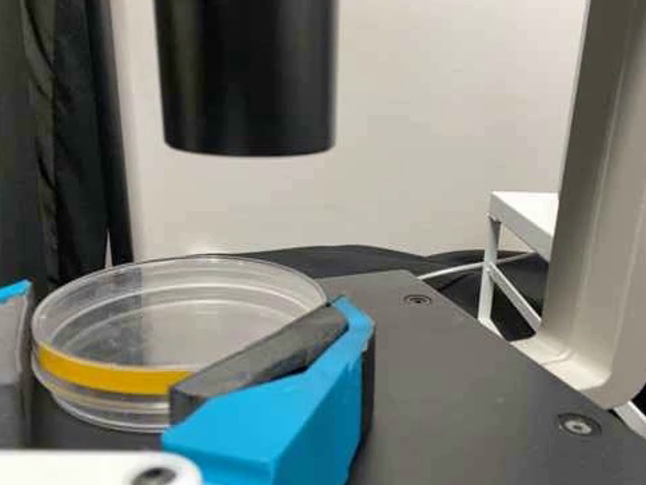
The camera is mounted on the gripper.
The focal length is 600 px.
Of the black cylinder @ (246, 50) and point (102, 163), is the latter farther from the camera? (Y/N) Y.
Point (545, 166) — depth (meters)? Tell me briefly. Somewhere near 0.934 m.
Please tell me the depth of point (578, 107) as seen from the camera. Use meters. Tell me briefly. Looks like 0.219 m.
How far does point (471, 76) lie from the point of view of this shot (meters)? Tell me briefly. Depth: 0.879 m.
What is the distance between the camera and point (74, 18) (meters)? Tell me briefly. It's about 0.802 m away.
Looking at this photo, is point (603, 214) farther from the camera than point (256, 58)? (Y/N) Y.
